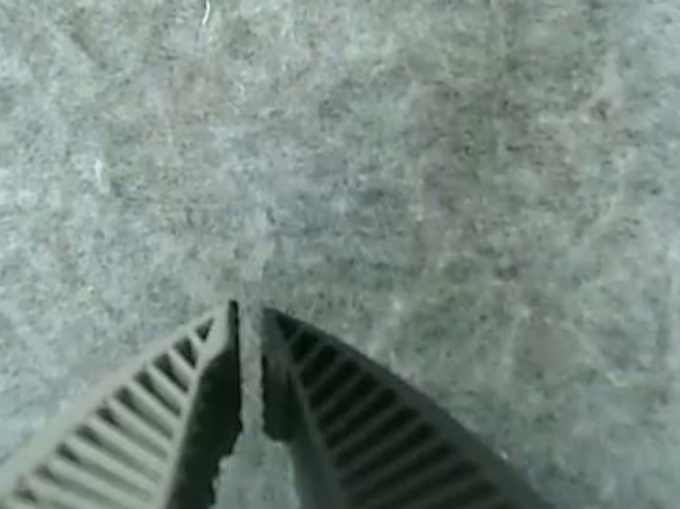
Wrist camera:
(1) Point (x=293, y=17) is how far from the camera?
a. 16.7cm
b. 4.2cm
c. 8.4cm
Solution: a
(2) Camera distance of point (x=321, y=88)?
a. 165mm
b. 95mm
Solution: a
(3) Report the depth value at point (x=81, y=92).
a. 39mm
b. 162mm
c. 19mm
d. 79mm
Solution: b
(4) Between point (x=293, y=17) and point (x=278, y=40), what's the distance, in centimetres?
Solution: 0.6cm.
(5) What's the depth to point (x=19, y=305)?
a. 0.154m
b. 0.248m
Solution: a
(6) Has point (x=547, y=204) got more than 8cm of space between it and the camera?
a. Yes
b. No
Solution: a
